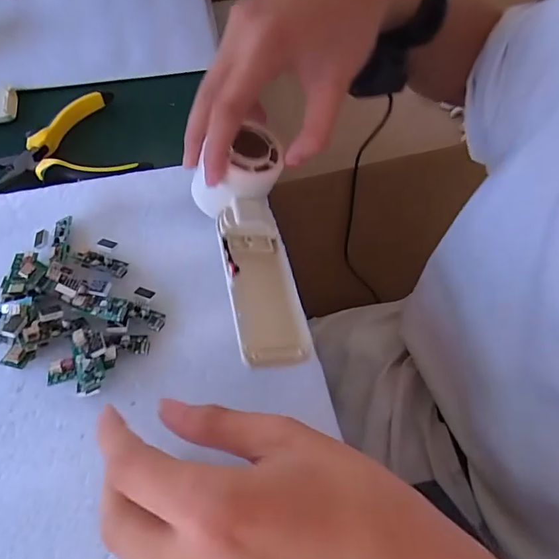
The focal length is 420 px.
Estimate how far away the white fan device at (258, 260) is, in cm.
27.1
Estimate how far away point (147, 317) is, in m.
0.263
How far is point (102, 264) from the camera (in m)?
0.282
